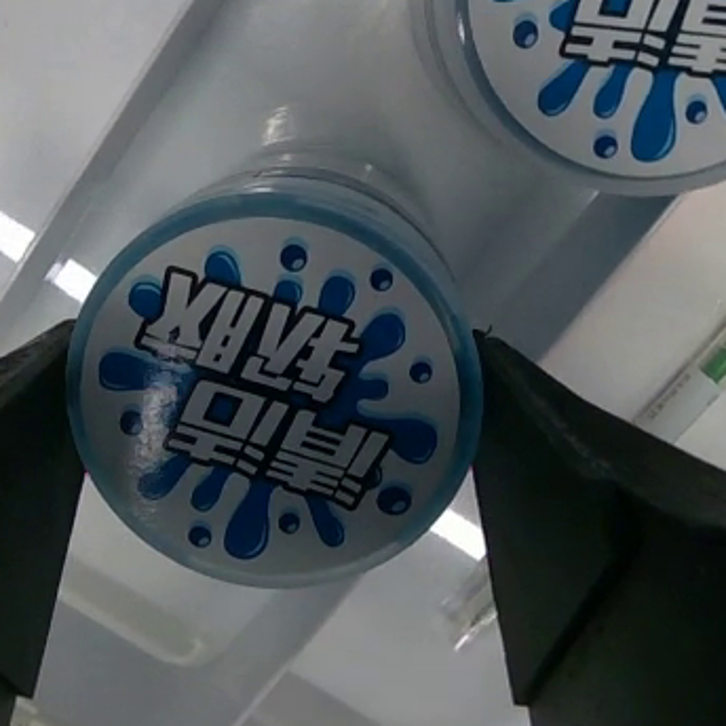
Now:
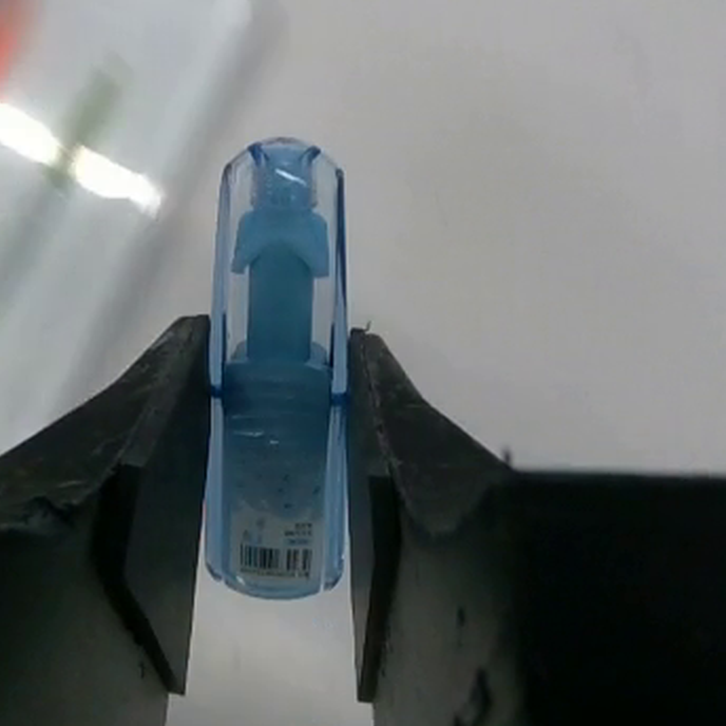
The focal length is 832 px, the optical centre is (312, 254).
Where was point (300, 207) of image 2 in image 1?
moved
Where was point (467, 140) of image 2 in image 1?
out of view
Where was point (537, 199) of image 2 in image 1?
out of view
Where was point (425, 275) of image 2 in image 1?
out of view
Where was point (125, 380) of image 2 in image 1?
on the gripper
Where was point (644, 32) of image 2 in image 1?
out of view
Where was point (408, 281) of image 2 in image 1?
out of view
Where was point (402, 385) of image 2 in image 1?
on the gripper
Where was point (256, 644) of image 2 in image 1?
out of view
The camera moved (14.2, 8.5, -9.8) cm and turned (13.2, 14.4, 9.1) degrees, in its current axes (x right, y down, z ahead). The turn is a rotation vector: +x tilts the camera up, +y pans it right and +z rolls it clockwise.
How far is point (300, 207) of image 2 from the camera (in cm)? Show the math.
Match in image 1: it moved, so can't triangulate
Estimated depth ≈ 14.3 cm
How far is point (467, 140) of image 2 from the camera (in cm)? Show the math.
Match in image 1: out of view, so can't triangulate
Estimated depth ≈ 35.9 cm
